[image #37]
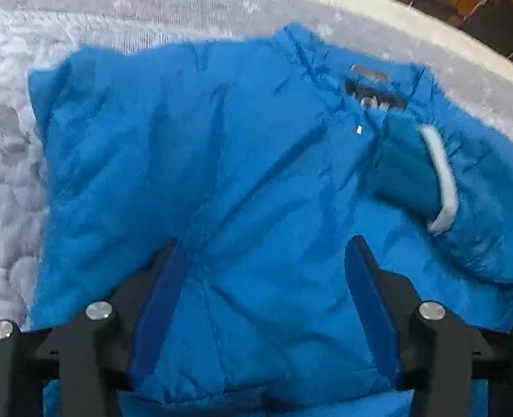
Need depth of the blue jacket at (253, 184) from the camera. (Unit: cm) The camera depth at the blue jacket at (253, 184) is 18.3 cm.
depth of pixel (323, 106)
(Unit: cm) The distance between the lens and pixel (323, 106) is 25.2 cm.
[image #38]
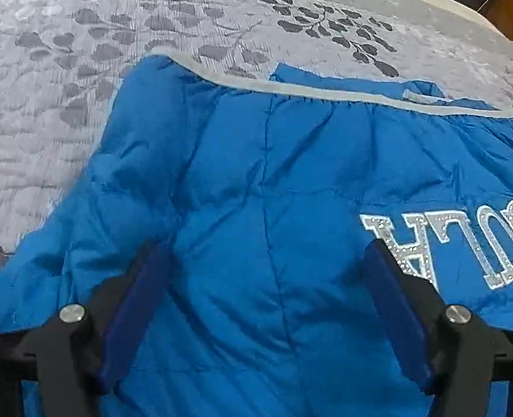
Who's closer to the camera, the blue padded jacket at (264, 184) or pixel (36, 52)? Between the blue padded jacket at (264, 184) and pixel (36, 52), the one that comes first in depth is the blue padded jacket at (264, 184).
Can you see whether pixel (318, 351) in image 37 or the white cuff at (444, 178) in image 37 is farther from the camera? Of the pair pixel (318, 351) in image 37 and the white cuff at (444, 178) in image 37, the one farther out is the white cuff at (444, 178) in image 37.
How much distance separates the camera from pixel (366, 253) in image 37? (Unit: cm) In camera coordinates, pixel (366, 253) in image 37 has a depth of 10.8 cm.
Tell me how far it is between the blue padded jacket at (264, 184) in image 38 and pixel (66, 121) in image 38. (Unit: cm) The vector from the blue padded jacket at (264, 184) in image 38 to pixel (66, 121) in image 38 has a length of 13.6 cm.
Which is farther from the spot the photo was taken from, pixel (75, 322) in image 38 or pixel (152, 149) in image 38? Of the pair pixel (75, 322) in image 38 and pixel (152, 149) in image 38, the one farther out is pixel (152, 149) in image 38.
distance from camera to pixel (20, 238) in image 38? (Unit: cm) The z-distance from the camera to pixel (20, 238) in image 38 is 14.3 cm.
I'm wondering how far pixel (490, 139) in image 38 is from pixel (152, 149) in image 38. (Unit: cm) In the real scene, pixel (152, 149) in image 38 and pixel (490, 139) in image 38 are separated by 23.5 cm, point to point.
